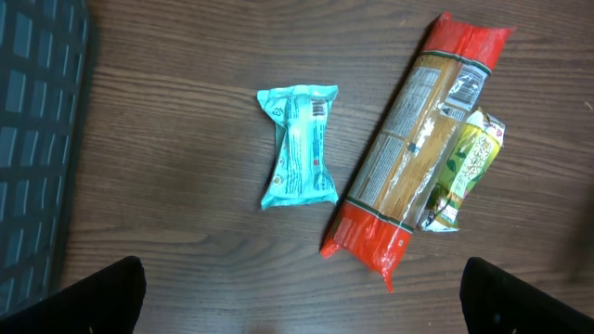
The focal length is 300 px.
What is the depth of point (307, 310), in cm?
34.0
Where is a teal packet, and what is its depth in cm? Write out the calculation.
Position in the image: (298, 105)
Opposite edges: (297, 85), (301, 204)
Span in pixels = √((301 - 297)² + (204 - 85)²) = 119 px
Physical span ≈ 12.4 cm
Depth = focal length · physical span / span in pixels = 300 · 12.4 / 119 = 31.3 cm
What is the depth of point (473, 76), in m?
0.301
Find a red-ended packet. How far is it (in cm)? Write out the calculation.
Position in the image: (382, 207)
Opposite edges: (361, 260), (469, 25)
Span in pixels = √((469 - 361)² + (260 - 25)²) = 259 px
Physical span ≈ 26.5 cm
Depth = focal length · physical span / span in pixels = 300 · 26.5 / 259 = 30.7 cm
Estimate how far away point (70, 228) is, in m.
0.310
